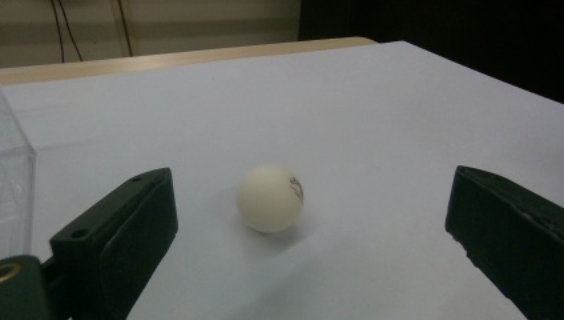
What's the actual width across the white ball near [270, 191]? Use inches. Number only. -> 1.4
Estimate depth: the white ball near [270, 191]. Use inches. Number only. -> 6.2
